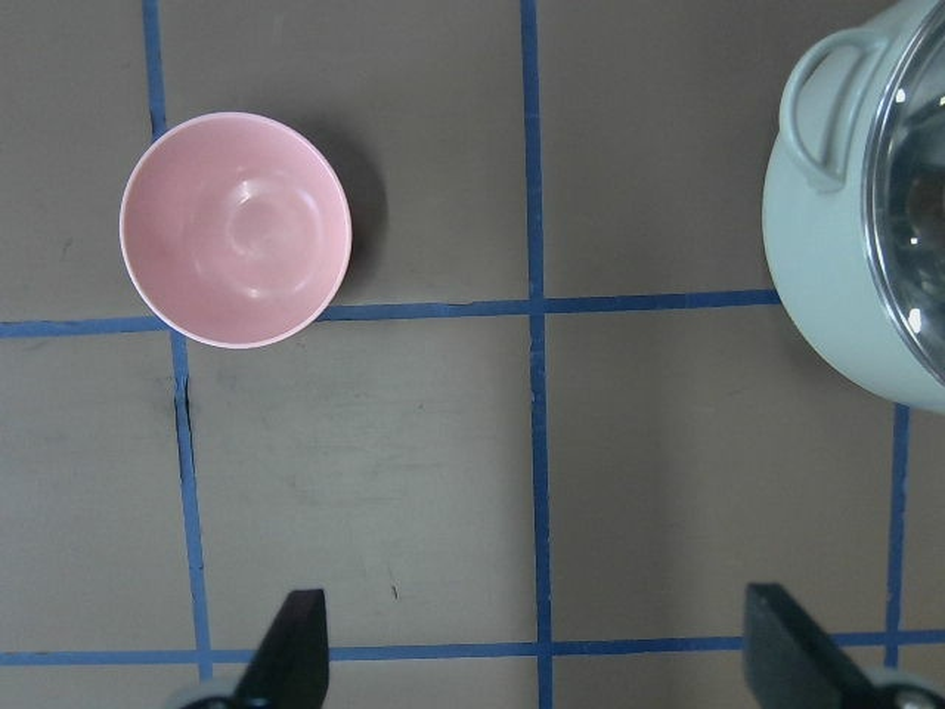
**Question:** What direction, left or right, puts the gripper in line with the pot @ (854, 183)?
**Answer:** right

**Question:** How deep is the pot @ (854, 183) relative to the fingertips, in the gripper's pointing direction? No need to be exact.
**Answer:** 163 mm

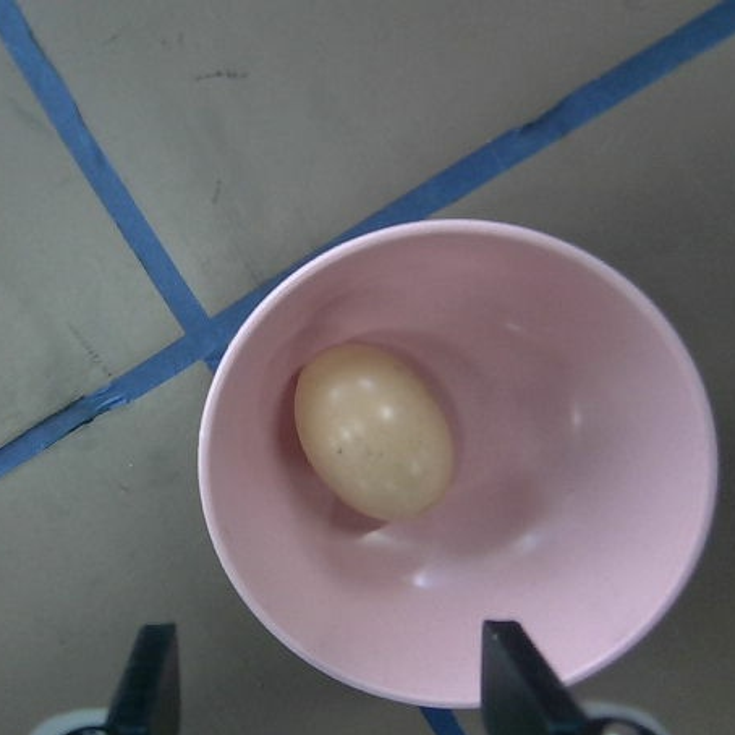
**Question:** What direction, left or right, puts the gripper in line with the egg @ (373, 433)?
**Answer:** right

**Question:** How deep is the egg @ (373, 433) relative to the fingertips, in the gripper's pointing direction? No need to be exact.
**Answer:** 70 mm

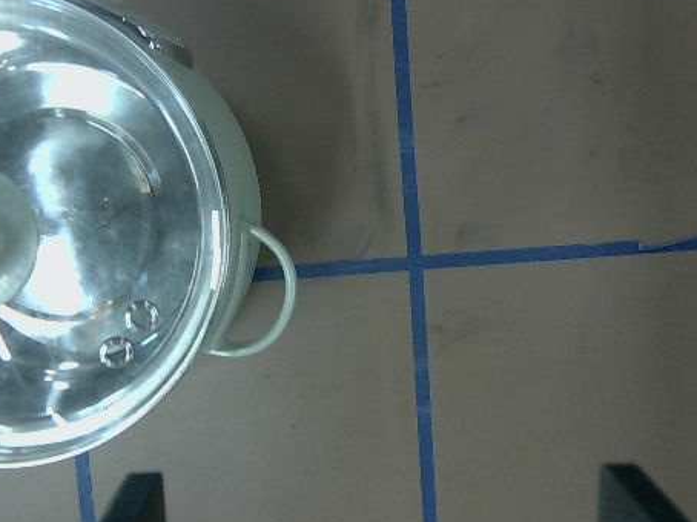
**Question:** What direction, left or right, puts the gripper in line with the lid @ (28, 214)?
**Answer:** left

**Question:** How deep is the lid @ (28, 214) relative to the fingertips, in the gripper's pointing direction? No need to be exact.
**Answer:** 174 mm

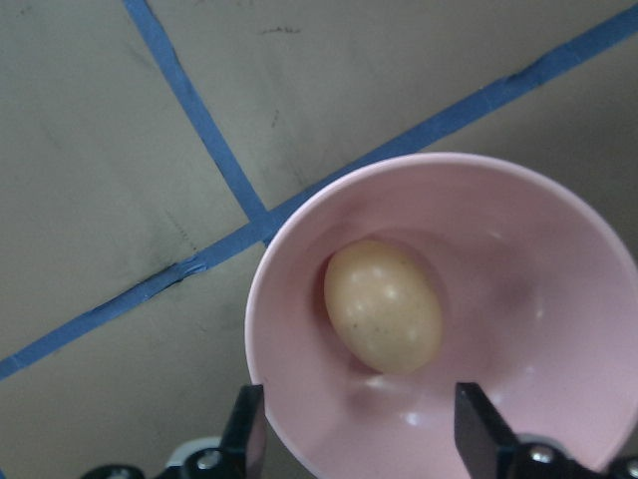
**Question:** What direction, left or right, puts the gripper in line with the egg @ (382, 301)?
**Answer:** right

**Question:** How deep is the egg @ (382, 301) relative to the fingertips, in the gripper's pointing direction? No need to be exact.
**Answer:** 26 mm

